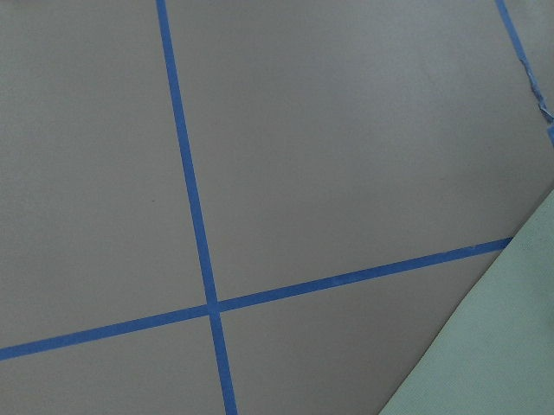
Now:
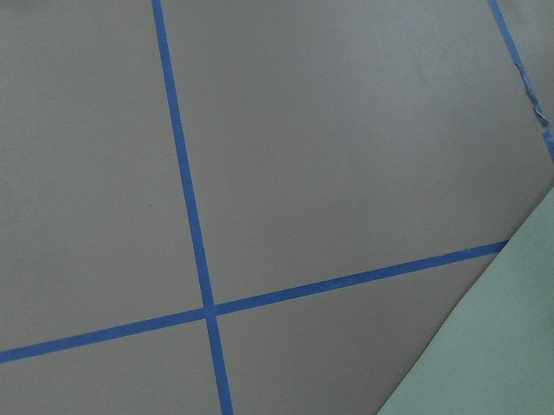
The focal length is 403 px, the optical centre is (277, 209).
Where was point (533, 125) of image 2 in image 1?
[538, 121]
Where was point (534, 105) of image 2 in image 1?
[539, 101]
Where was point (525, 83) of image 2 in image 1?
[529, 79]
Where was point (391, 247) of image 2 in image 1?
[396, 244]
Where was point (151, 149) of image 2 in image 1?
[154, 144]
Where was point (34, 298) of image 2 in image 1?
[36, 294]
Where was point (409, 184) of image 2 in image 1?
[413, 180]
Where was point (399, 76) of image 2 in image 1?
[403, 72]
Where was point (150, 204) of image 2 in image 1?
[153, 200]
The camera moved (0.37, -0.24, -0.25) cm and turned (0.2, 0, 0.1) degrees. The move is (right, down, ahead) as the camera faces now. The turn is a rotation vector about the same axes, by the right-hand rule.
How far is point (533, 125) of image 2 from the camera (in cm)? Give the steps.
In image 1: (538, 121)
Lens distortion: small
With the camera's turn undone = (538, 121) rotated by (-0.2, 0, -0.1) degrees = (538, 122)
Parallax in x = 538 - 533 = 5 px, too small to triangulate
Depth ≈ 45.2 cm
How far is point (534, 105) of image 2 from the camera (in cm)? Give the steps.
In image 1: (539, 101)
Lens distortion: small
With the camera's turn undone = (539, 101) rotated by (-0.2, 0, -0.1) degrees = (539, 102)
Parallax in x = 539 - 534 = 5 px, too small to triangulate
Depth ≈ 45.8 cm
